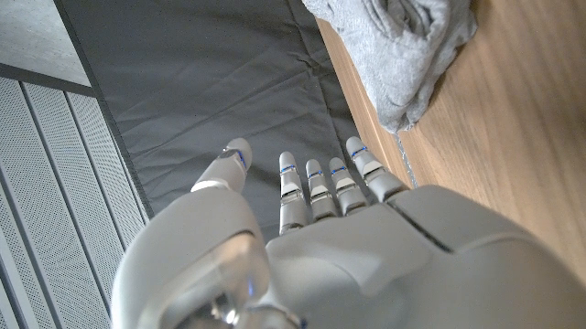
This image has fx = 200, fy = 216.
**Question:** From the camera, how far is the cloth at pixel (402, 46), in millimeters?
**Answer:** 112 millimeters

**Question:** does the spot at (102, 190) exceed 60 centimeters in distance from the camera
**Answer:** Yes

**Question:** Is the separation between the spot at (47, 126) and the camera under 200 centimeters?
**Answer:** Yes

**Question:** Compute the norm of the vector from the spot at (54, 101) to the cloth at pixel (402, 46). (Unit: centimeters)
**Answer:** 189.9 centimeters

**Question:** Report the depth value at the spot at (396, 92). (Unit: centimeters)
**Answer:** 15.6 centimeters

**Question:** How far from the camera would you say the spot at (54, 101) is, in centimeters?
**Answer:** 124.4 centimeters

